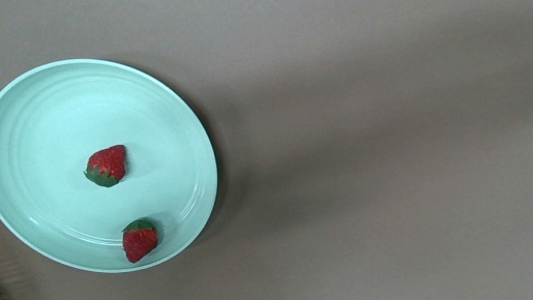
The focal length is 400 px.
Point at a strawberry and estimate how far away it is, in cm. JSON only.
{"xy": [105, 170], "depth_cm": 34.0}
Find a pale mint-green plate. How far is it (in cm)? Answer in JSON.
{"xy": [68, 109], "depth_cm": 34.6}
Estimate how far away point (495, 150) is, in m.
0.411
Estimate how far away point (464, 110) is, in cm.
39.2
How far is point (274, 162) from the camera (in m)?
0.389
